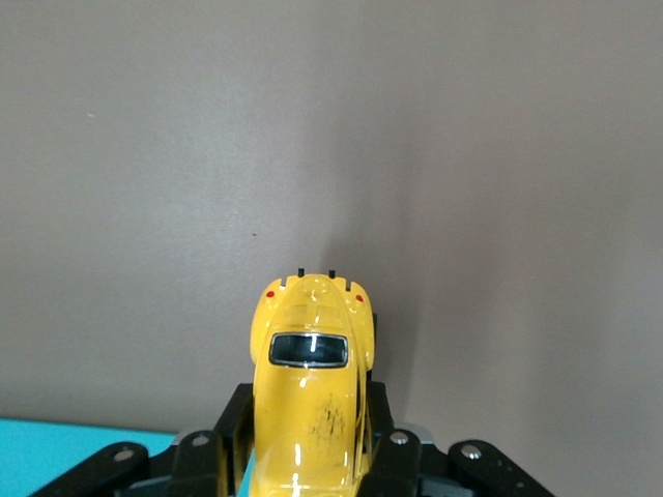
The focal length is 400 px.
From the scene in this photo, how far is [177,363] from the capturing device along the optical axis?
0.882ft

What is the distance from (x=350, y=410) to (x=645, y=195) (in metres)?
0.281

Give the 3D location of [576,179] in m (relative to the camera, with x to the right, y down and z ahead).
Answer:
(0.171, -0.052, 0.281)

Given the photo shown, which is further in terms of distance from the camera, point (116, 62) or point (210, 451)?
point (116, 62)

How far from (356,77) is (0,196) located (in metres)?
0.240

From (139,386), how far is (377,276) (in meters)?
0.177

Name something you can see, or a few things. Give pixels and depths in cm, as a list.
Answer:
- teal bin [62, 456]: 26.0 cm
- car [309, 393]: 13.7 cm

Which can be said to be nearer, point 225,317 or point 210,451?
point 210,451

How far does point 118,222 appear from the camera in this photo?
259 millimetres

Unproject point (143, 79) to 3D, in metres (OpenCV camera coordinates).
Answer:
(-0.122, -0.111, 0.253)

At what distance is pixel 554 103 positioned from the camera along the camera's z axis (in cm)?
27.6

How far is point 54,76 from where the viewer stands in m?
0.249

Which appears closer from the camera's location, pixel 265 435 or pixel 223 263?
pixel 265 435

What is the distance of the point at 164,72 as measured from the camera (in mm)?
254

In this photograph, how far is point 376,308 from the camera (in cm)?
27.7

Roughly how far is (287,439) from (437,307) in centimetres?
17.2

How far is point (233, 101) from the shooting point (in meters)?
0.259

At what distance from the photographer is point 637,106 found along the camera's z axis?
281 millimetres
